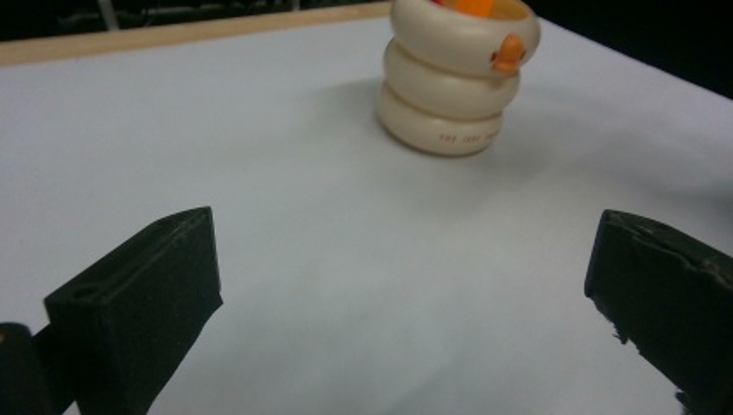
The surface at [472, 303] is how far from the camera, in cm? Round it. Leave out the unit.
20
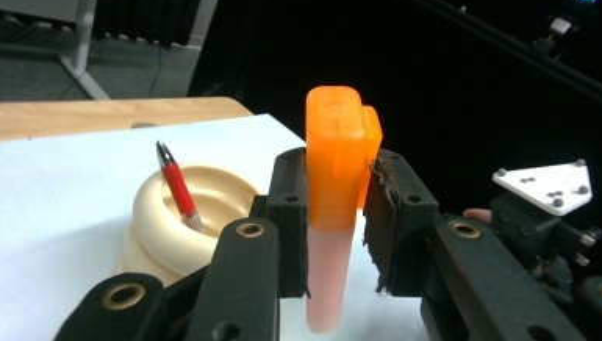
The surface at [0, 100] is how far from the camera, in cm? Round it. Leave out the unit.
126
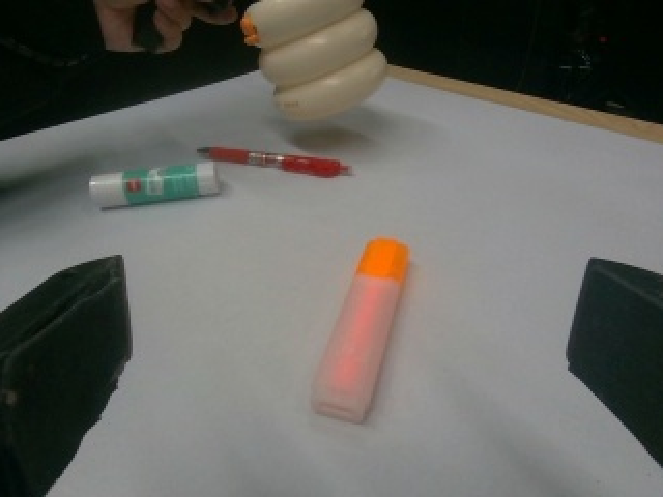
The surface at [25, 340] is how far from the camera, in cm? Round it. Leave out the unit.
6
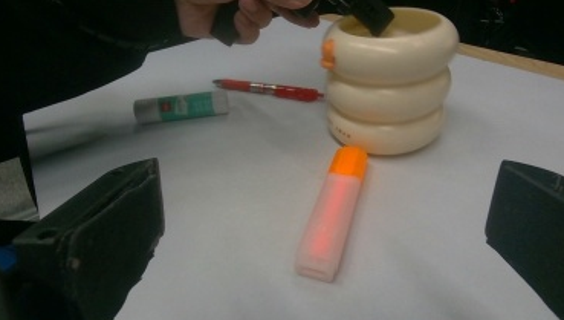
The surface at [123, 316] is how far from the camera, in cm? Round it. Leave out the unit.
19
